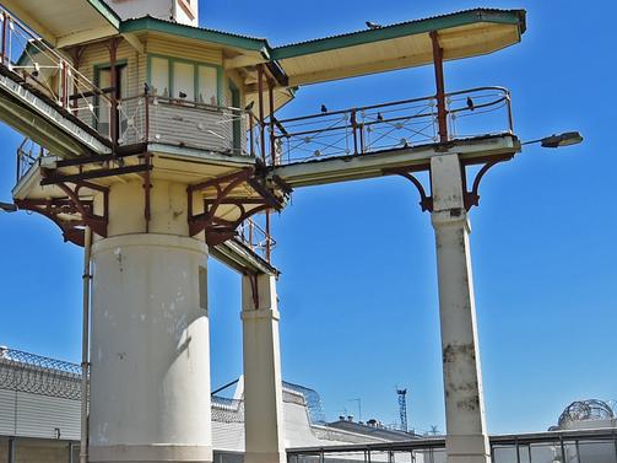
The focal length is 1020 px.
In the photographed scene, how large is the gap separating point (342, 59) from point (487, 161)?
5295 millimetres

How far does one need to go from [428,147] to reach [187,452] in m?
8.72

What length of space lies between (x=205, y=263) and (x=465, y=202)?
630 centimetres

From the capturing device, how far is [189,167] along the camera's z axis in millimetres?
23155

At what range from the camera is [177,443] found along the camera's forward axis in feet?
73.6

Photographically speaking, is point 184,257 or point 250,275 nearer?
point 184,257

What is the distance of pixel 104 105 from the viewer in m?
23.7

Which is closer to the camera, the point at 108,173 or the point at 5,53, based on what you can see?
the point at 5,53

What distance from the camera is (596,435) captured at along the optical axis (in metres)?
37.5

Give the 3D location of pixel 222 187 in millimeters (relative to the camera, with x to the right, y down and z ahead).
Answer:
(-2078, -1072, 24349)

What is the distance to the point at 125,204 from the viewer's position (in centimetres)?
2359

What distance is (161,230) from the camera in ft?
77.2

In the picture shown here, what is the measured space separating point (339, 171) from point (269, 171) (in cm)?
169

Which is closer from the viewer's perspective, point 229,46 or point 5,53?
point 5,53

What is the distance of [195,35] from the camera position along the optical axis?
2368cm

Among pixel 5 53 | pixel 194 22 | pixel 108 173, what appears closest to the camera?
pixel 5 53

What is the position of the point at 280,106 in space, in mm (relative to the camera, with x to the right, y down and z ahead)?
(-824, -3568, 28845)

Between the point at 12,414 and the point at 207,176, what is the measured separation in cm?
796

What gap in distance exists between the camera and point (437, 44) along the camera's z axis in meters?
24.6

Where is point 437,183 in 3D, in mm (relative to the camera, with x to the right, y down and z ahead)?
(2857, -1104, 23333)

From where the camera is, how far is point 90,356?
23.1 metres

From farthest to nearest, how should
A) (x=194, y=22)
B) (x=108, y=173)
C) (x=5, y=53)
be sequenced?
(x=194, y=22)
(x=108, y=173)
(x=5, y=53)

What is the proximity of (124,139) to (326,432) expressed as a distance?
3899 centimetres
